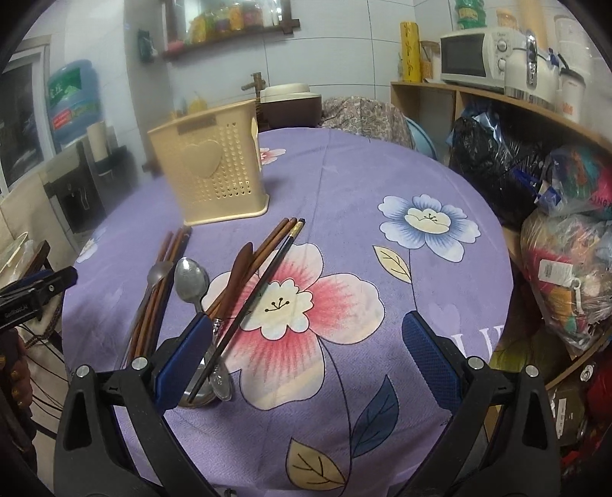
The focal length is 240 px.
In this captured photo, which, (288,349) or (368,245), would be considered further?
(368,245)

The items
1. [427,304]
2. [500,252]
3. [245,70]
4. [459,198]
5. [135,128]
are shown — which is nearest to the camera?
[427,304]

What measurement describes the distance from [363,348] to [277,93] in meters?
0.85

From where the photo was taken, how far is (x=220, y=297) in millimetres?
207

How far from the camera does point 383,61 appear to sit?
3.195 feet

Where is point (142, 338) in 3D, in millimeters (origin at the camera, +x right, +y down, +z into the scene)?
(-153, 86, 168)

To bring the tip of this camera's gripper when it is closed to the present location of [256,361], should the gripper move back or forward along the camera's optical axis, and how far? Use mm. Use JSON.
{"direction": "forward", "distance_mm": 31}

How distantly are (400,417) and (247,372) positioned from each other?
113 millimetres

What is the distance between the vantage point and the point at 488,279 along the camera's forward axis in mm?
189

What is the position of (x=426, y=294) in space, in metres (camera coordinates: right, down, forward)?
(0.108, 0.044, 0.190)

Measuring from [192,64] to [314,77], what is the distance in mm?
709

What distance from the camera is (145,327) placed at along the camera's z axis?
178mm

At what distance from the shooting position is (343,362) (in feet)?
0.50

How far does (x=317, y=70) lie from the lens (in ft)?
3.35

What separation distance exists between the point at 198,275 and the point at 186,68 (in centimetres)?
138.3

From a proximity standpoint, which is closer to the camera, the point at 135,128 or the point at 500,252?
the point at 500,252

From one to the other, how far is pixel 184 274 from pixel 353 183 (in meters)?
0.29

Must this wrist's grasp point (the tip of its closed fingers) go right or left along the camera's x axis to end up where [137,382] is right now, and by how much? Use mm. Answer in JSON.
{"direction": "left", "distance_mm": 55}

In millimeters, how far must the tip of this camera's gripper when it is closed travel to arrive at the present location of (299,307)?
70

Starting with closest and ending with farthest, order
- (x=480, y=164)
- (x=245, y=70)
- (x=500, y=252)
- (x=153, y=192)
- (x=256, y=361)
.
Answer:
(x=256, y=361) → (x=500, y=252) → (x=153, y=192) → (x=480, y=164) → (x=245, y=70)

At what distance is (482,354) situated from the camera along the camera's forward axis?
133mm

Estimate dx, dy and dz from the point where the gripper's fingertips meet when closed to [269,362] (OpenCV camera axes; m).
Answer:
(-0.029, 0.049, 0.029)

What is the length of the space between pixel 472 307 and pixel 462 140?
2.105 feet

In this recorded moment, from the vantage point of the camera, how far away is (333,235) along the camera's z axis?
10.67 inches

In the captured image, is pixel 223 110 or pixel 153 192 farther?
pixel 153 192

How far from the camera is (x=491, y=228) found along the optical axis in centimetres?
25.0

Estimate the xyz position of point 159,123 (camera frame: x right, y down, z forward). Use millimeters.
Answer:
(-779, -651, 936)
